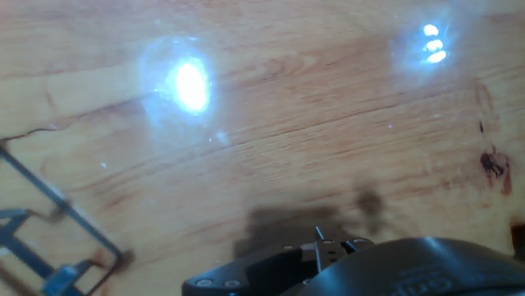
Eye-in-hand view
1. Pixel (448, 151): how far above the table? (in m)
0.000
